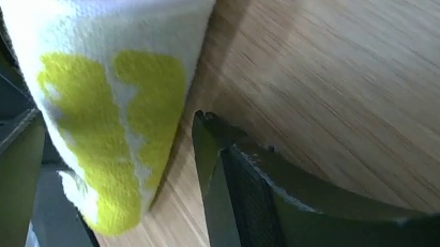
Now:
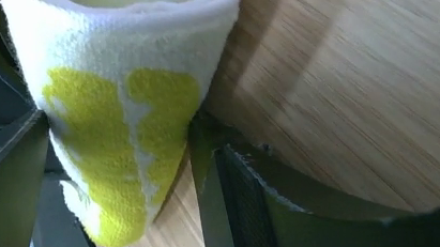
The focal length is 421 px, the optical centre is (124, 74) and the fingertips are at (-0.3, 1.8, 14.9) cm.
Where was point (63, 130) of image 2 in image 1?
[57, 116]
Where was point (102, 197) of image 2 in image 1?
[97, 181]
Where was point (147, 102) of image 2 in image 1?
[134, 83]
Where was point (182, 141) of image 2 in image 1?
[172, 125]
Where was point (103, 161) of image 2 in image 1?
[96, 144]
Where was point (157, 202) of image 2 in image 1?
[151, 187]
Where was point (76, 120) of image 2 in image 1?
[69, 103]
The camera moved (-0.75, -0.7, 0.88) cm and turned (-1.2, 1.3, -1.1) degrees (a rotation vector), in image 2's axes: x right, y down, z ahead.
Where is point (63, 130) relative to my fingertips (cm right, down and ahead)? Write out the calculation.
In image 1: (57, 116)
Lens distortion: small
Corrected for the turn = (57, 116) rotated by (1.2, -1.3, 1.1) degrees = (47, 106)
Disparity in y = 106 − 130 = -24 px
Pixels from centre = 106 − 74 = 32 px
Depth = (focal length × move down − pixels from centre × move ahead) / disparity = (421 × (-0.7) − 32 × 0.88) / (-24) = (-294.7 − 28.16) / (-24) = -322.86 / (-24) = 13.5 cm
Right of the camera = (x − centre x) × depth / focal length = (63 − 124) × 13.5 / 421 = -2.0 cm
Down from the camera = (y − centre y) × depth / focal length = (130 − 74) × 13.5 / 421 = 1.8 cm
Offset = (right, down, depth) − fingertips = (-2.0, 1.8, 13.5) − (-0.3, 1.8, 14.9) = (-1.7, 0.0, -1.4) cm
Would the fingertips close on that exact spot? maybe
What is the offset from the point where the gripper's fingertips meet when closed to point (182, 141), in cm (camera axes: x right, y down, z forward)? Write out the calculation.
In image 1: (172, 125)
Lens distortion: small
Corrected for the turn = (172, 125) rotated by (1.2, -1.3, 1.1) degrees = (161, 117)
Disparity in y = 117 − 141 = -24 px
Pixels from centre = 117 − 74 = 43 px
Depth = (focal length × move down − pixels from centre × move ahead) / disparity = (421 × (-0.7) − 43 × 0.88) / (-24) = (-294.7 − 37.84) / (-24) = -332.54 / (-24) = 13.9 cm
Right of the camera = (x − centre x) × depth / focal length = (182 − 124) × 13.9 / 421 = 1.9 cm
Down from the camera = (y − centre y) × depth / focal length = (141 − 74) × 13.9 / 421 = 2.2 cm
Offset = (right, down, depth) − fingertips = (1.9, 2.2, 13.9) − (-0.3, 1.8, 14.9) = (2.2, 0.4, -1.0) cm
Would the fingertips close on that exact spot? maybe
